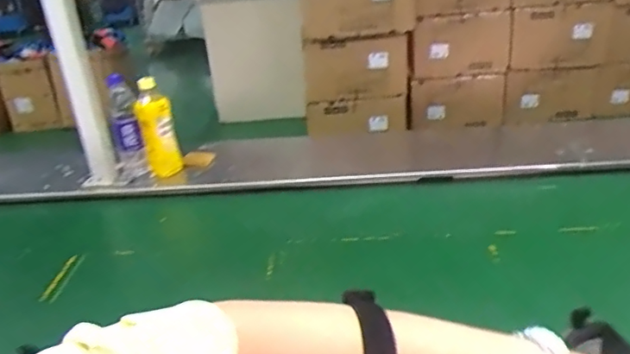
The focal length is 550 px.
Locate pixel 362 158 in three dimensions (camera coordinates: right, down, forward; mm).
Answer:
(129, -50, 1492)

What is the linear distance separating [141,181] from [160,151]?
83 mm

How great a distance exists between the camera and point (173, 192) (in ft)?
3.911

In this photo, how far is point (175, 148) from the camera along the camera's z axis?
1242mm

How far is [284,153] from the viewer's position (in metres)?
1.456

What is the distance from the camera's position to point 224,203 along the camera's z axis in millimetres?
1168

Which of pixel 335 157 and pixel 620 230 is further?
pixel 335 157

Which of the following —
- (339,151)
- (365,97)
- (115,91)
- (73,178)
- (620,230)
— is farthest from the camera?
(365,97)

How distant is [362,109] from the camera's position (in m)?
2.845

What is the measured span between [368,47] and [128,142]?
1.673 meters

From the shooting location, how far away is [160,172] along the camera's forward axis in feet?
4.075

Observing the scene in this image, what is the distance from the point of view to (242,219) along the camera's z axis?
3.803 ft

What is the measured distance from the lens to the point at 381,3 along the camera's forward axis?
2550 mm

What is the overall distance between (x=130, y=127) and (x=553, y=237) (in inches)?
34.53

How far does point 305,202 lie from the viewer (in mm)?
1161

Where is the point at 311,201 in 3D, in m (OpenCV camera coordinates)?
(-0.008, 0.052, 1.161)

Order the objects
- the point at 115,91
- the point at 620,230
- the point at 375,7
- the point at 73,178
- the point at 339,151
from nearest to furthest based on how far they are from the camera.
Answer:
the point at 620,230 < the point at 115,91 < the point at 73,178 < the point at 339,151 < the point at 375,7

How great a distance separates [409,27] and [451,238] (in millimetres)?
1883

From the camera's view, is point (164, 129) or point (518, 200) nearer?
point (518, 200)

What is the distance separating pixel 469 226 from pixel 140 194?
0.698m

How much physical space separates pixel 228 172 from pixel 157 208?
0.168 m

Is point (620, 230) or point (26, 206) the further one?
point (26, 206)

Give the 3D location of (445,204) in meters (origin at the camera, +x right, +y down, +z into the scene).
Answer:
(0.252, 0.052, 1.066)
